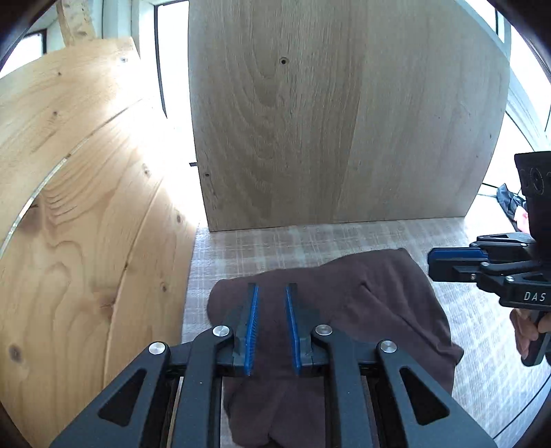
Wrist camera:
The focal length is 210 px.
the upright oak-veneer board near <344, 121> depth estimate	9 in
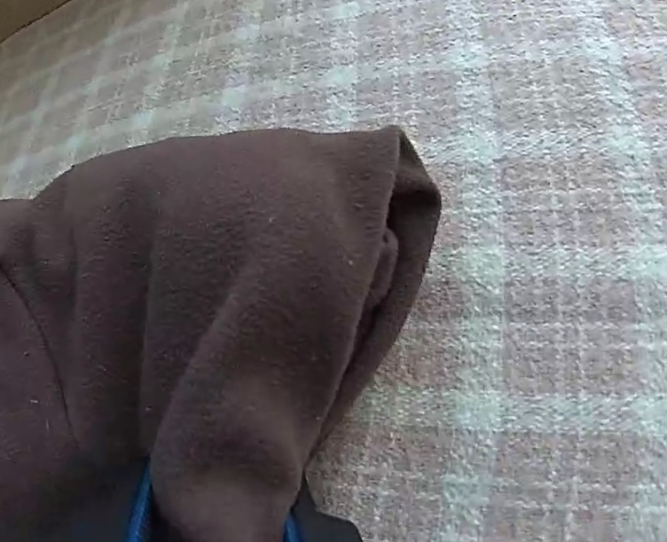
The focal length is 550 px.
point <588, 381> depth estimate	5 in
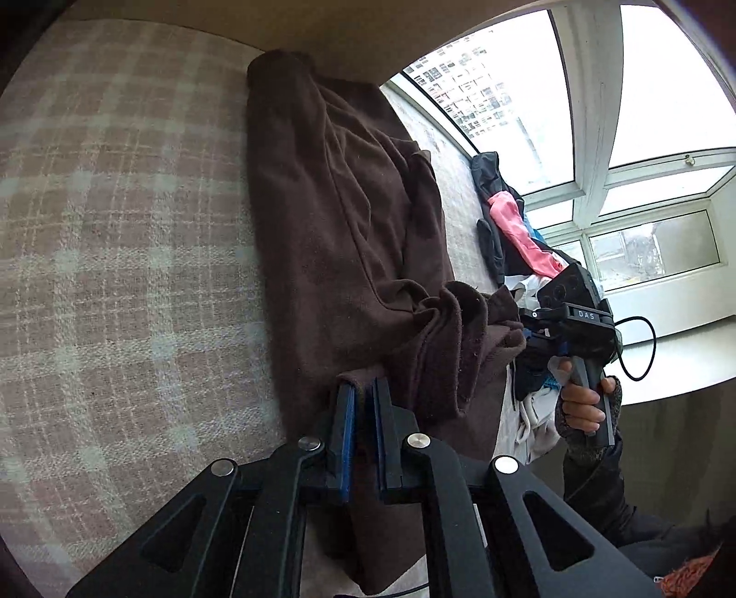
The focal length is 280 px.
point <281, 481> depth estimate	3 in
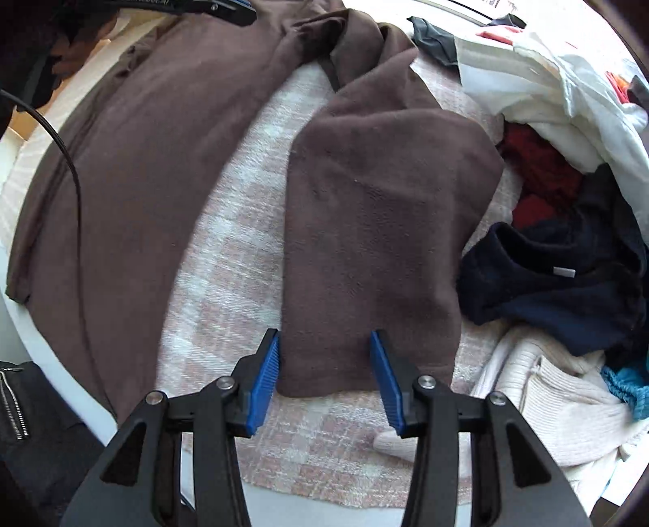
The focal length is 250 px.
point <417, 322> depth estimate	5 in
